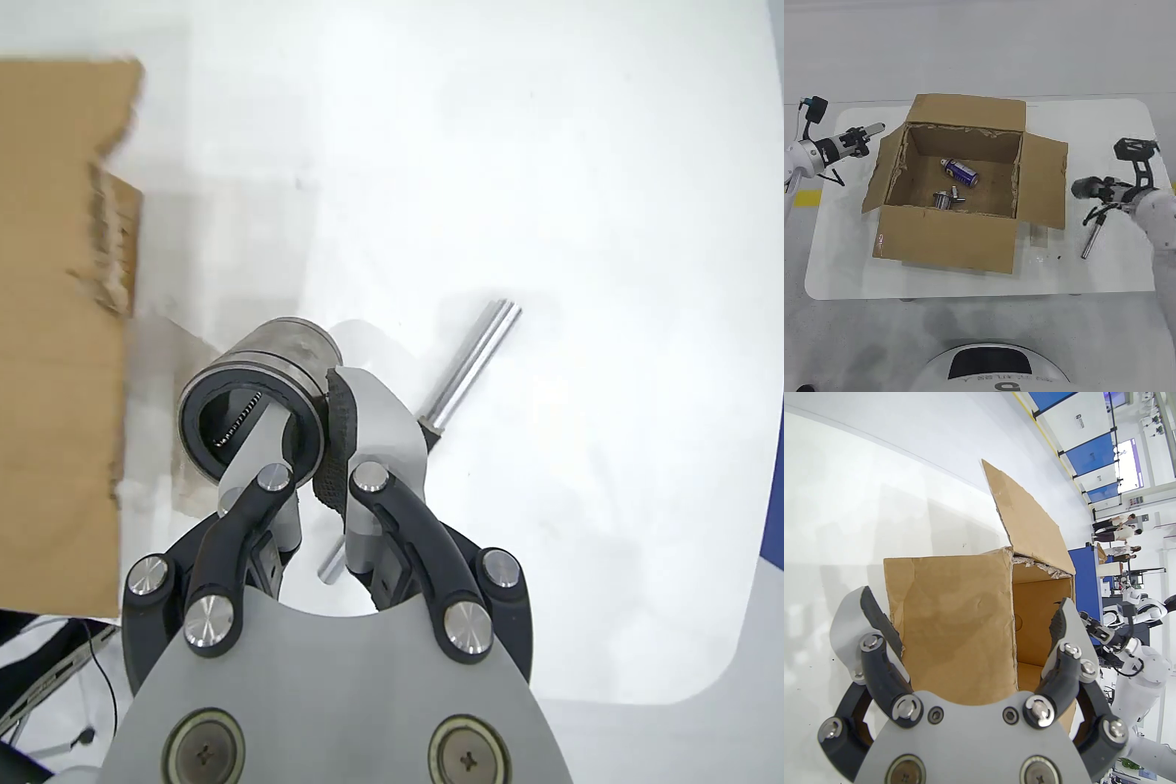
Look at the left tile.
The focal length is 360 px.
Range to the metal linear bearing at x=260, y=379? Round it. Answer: 0.11 meters
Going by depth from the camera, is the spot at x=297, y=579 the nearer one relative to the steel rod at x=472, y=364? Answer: no
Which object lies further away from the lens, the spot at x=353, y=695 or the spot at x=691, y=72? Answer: the spot at x=691, y=72
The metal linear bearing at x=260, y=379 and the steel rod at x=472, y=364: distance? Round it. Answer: 0.14 meters
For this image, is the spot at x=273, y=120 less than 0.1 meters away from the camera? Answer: no
